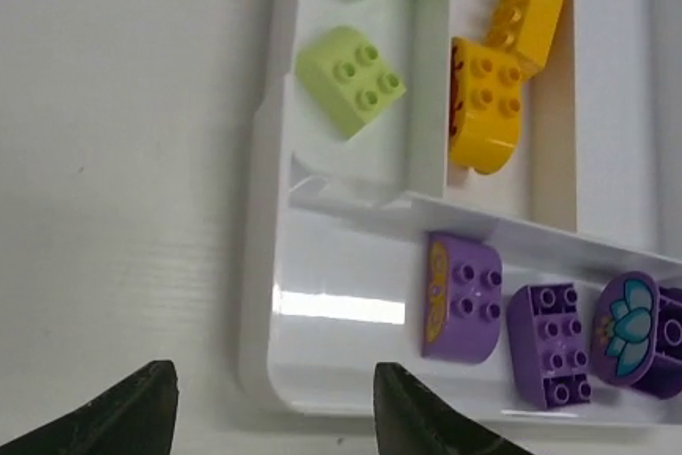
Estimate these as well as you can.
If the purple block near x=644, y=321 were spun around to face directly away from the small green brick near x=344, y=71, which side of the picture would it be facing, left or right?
right

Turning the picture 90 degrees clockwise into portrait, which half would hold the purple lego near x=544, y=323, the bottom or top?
bottom

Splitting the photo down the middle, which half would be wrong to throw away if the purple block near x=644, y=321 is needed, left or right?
right

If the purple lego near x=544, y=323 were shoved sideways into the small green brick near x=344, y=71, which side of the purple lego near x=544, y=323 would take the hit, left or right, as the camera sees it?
left

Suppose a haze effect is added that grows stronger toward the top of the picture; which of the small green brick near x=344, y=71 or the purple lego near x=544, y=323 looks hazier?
the small green brick

